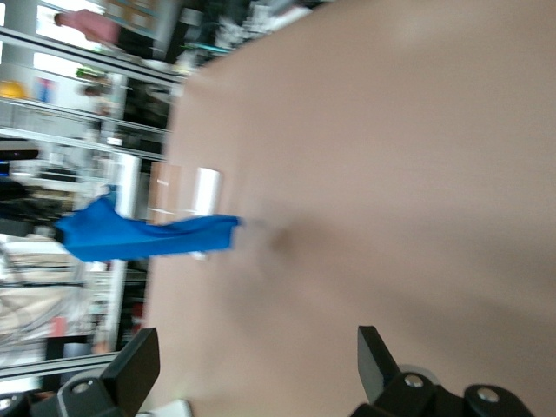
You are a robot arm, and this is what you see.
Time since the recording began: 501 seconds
Please determine how far apart the spot at (148, 236) and the surface at (335, 149) are.
32.7 centimeters
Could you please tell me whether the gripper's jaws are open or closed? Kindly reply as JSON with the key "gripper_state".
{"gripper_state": "open"}
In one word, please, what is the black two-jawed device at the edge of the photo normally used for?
Gripping
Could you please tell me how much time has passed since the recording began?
501 seconds
I'd like the distance from the camera to the surface at (335, 149).
48.9 centimeters
How far does the camera sit from the spot at (148, 236)?
54.3 centimeters
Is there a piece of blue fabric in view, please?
Yes, there is a piece of blue fabric in view.
